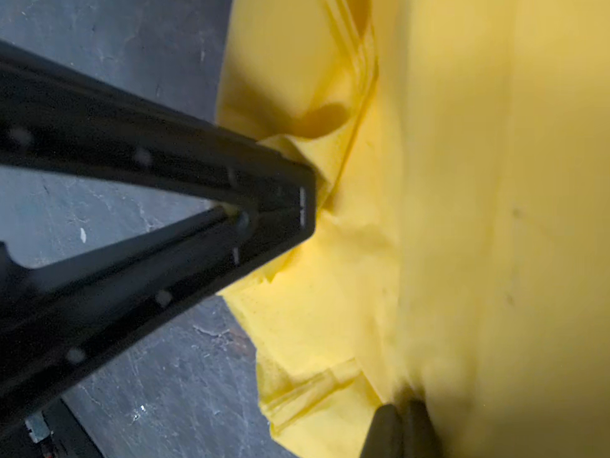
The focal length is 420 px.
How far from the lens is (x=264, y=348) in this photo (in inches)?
5.03

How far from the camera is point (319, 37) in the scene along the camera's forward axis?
8.0 centimetres

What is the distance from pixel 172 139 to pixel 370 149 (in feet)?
0.115

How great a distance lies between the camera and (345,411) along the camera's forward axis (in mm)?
110

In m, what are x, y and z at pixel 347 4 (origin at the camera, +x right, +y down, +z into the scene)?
(0.008, -0.038, 0.074)

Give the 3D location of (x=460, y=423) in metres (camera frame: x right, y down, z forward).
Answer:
(0.032, 0.037, 0.083)

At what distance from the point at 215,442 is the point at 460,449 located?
126 millimetres

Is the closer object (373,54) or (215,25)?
(373,54)

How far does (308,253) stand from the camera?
0.104 meters

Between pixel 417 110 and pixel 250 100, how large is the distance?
0.136 ft

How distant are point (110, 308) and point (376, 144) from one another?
55 mm

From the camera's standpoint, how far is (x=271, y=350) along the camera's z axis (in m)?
0.125

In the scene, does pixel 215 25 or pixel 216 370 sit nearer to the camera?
pixel 215 25

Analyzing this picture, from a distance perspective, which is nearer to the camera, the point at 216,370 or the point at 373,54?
the point at 373,54

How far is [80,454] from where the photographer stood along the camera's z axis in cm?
32.4

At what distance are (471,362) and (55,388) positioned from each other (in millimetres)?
72

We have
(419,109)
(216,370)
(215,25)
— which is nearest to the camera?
(419,109)

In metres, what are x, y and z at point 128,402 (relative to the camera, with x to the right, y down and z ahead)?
(-0.086, 0.082, 0.251)

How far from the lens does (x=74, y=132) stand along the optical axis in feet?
0.231

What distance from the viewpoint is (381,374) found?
0.320 feet

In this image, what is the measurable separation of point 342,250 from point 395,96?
35 millimetres

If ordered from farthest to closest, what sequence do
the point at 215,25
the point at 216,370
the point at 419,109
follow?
1. the point at 216,370
2. the point at 215,25
3. the point at 419,109

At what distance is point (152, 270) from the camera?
3.53 inches
